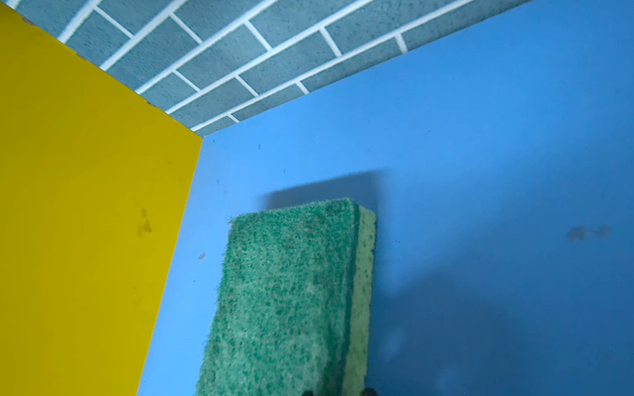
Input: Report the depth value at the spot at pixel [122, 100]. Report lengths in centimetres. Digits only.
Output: 20.3
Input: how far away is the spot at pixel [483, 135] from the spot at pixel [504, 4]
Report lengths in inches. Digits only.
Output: 9.0
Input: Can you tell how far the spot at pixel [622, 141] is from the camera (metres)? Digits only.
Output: 0.086
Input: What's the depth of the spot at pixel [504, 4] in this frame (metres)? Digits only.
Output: 0.270
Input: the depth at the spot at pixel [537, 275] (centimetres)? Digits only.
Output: 8.3
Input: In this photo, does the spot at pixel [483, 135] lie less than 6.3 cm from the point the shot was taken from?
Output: No.
